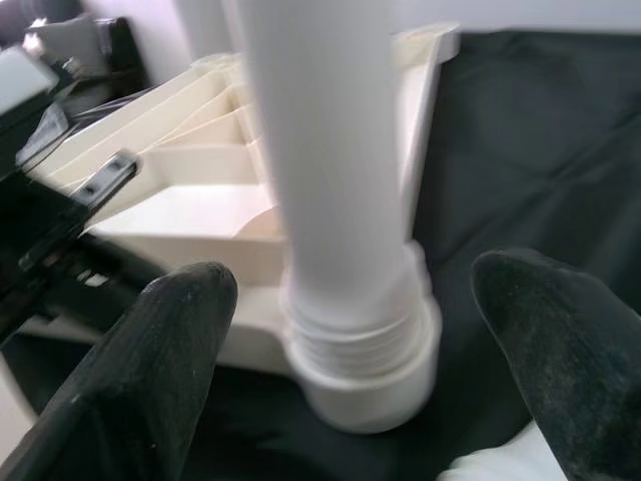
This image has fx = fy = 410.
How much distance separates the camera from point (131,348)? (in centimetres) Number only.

6.1

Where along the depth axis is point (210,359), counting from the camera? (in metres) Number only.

0.085

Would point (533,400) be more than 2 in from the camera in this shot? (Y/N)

Y

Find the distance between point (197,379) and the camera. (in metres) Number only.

0.076

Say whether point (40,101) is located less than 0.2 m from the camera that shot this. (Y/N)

Y

